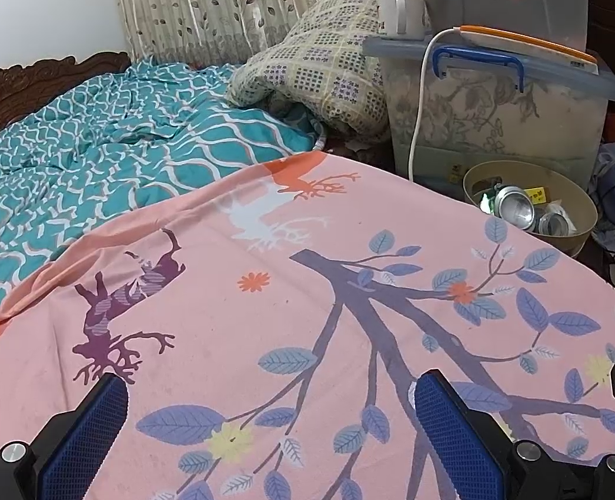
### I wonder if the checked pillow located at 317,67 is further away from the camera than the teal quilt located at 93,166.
No.

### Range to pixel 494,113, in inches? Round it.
Somewhere near 20 in.

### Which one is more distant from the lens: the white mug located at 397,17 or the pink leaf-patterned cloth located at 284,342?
The white mug is the farther one.

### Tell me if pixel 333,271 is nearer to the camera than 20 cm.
No.

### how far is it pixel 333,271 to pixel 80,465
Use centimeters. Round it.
31 cm

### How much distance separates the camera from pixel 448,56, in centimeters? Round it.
About 48 cm.

